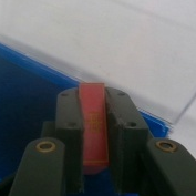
From where this photo was taken, how far away is pixel 193,110? [inches] Leave out the unit.
6.9

What's the camera's distance to the blue box at 1,112? [inches] Leave out the unit.
5.7

Can you tell how far pixel 10,33 is from the camera? [inches] Leave out the unit.
7.4

